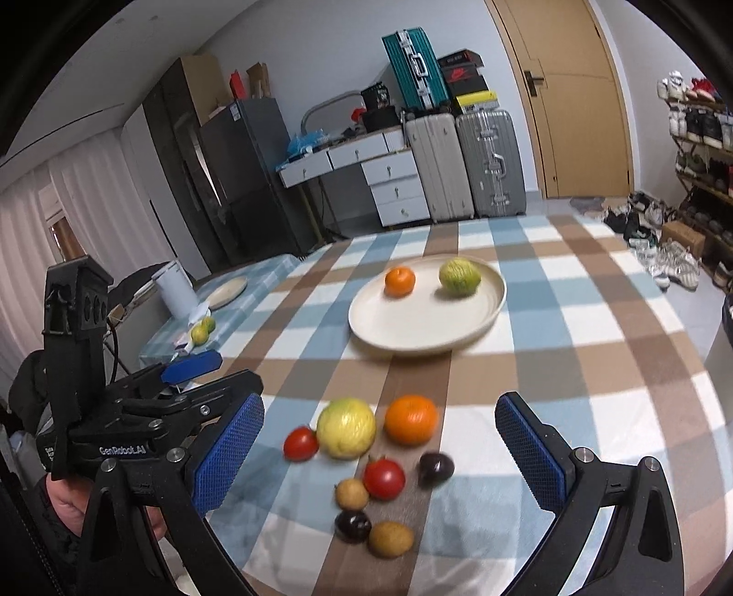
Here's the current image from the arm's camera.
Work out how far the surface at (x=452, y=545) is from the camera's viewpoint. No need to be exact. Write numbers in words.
Fourteen centimetres
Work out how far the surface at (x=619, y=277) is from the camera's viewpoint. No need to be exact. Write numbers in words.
Twenty-nine centimetres
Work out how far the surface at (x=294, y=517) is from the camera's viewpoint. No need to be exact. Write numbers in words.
Nineteen centimetres
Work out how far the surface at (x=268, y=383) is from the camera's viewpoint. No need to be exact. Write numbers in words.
Thirty-four centimetres
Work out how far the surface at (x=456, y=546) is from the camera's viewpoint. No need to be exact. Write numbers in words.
Fourteen centimetres
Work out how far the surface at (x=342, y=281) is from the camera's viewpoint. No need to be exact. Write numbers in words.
Fifty-three centimetres
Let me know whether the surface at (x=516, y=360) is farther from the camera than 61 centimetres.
No
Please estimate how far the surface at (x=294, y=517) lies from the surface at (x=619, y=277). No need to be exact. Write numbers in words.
Forty-nine centimetres
